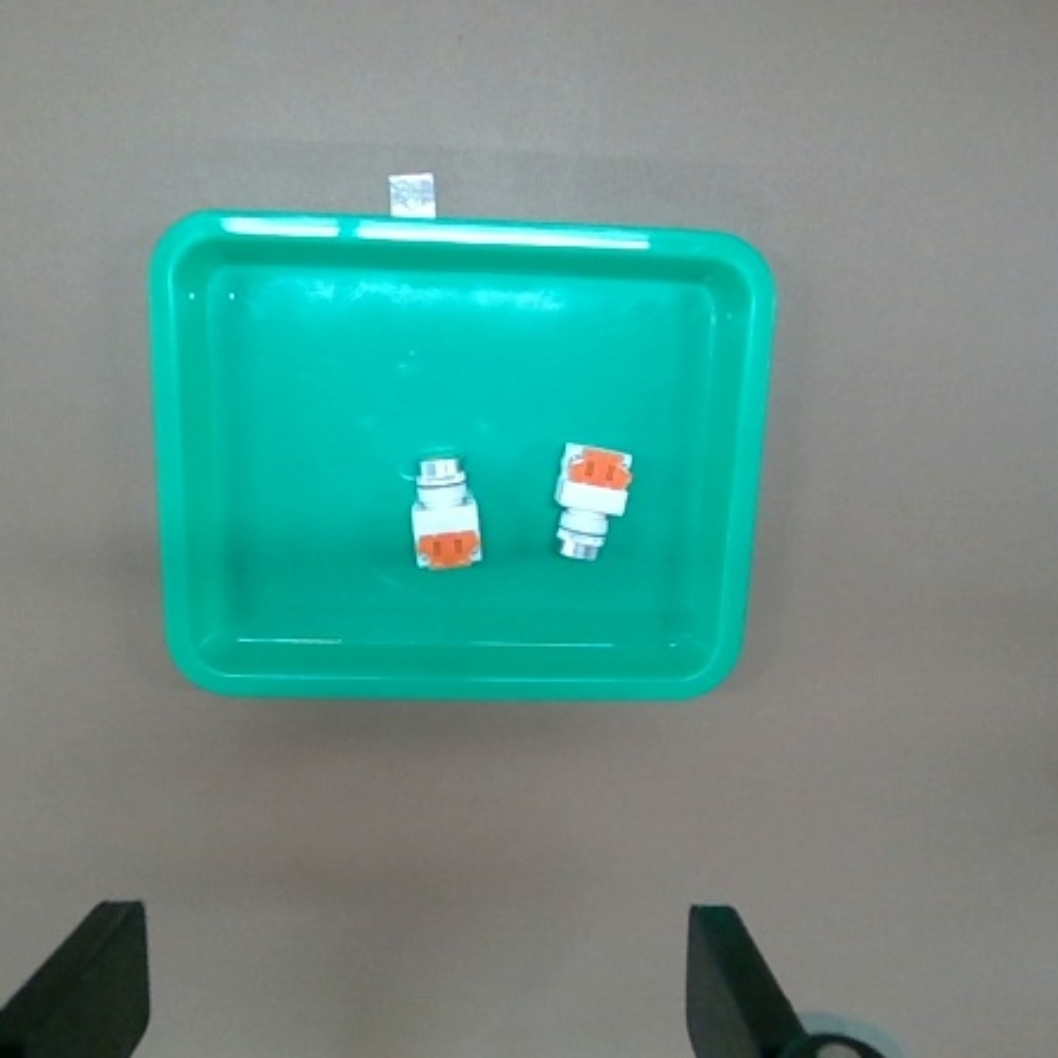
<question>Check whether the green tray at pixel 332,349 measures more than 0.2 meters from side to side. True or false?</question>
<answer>True</answer>
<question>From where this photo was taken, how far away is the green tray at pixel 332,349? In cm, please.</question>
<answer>The camera is 51.5 centimeters from the green tray at pixel 332,349.</answer>
